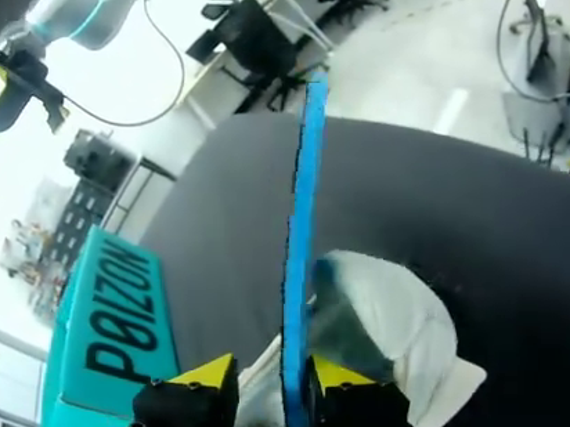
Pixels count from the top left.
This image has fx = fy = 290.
Point 137,207 — depth?
(A) 9.1 feet
(B) 4.8 feet
Answer: (A)
How far away from the viewer does point 217,80 sit?
(A) 25.9 feet
(B) 8.7 feet
(C) 15.0 feet
(D) 44.7 feet
Answer: (B)
Report the depth value at point 168,20.
(A) 7.4 feet
(B) 13.9 feet
Answer: (A)
I'd like the distance from the camera to point 316,114. I need it in feet.
Answer: 0.4 feet.
Report the point-to-point distance between point 168,20 and point 316,114.
(A) 2.7 feet
(B) 19.7 feet
(C) 10.2 feet
(D) 5.2 feet
Answer: (C)
How far is point 137,207 to point 44,330?
(A) 3.6 feet
(B) 6.3 feet
(C) 10.9 feet
Answer: (B)
What's the depth of point 50,297 in this frame?
(A) 12.6 feet
(B) 7.6 feet
Answer: (B)
